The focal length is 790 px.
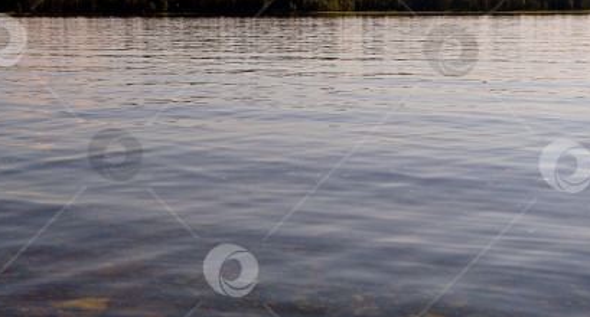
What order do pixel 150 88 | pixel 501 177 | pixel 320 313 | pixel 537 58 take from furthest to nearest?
pixel 537 58
pixel 150 88
pixel 501 177
pixel 320 313

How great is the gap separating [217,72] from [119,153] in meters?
27.2

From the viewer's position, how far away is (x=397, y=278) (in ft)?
32.9

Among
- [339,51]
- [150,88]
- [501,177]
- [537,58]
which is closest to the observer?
[501,177]

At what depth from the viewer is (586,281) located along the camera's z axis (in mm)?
9819

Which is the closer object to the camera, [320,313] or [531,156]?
[320,313]

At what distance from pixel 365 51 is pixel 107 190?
192ft

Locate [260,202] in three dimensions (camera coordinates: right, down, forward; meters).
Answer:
(-0.63, 0.81, 14.32)

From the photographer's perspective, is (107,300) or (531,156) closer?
(107,300)

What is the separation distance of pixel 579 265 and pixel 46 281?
6986 mm

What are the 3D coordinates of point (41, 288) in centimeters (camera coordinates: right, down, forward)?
(-312, 161, 970)

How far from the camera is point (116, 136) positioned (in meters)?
22.5

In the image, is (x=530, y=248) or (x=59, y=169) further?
(x=59, y=169)

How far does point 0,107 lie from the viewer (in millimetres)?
29884

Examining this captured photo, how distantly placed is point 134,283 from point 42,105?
71.3ft

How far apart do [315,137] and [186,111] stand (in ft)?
24.6

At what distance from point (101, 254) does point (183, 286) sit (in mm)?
1889

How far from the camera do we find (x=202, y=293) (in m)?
9.59

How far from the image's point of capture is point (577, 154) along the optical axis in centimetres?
1883

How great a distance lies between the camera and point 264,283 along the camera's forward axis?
992 centimetres

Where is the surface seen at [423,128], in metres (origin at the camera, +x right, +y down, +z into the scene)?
(3.90, -0.89, 23.78)

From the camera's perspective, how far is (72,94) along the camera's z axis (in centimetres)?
3430

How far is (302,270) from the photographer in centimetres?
1042
